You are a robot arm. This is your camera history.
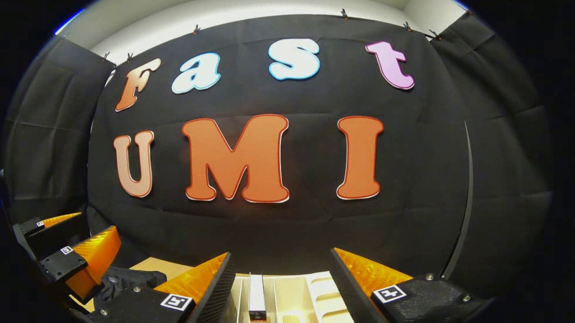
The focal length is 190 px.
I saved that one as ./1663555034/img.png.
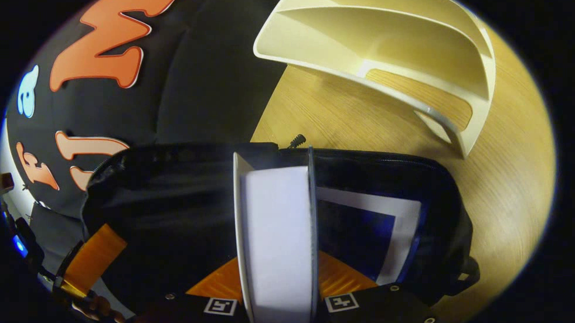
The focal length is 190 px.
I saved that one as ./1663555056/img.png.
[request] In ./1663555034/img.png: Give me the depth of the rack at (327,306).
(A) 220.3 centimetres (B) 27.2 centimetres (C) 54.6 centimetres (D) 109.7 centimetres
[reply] (B) 27.2 centimetres
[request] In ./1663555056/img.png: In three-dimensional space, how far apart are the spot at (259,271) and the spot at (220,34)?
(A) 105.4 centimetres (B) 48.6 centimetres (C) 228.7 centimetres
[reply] (B) 48.6 centimetres
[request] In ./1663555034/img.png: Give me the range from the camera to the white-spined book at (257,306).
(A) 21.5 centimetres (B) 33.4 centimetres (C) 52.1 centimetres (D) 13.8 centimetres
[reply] (A) 21.5 centimetres
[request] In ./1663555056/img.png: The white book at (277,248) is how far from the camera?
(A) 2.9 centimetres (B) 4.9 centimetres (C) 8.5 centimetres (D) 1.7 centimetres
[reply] (C) 8.5 centimetres
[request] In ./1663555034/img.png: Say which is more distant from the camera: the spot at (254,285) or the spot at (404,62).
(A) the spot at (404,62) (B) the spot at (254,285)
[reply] (A) the spot at (404,62)
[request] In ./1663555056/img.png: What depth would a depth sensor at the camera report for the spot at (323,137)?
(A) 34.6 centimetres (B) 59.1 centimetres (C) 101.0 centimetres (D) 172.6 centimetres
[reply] (A) 34.6 centimetres
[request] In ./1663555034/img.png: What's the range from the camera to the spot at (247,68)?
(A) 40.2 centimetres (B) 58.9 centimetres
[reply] (B) 58.9 centimetres
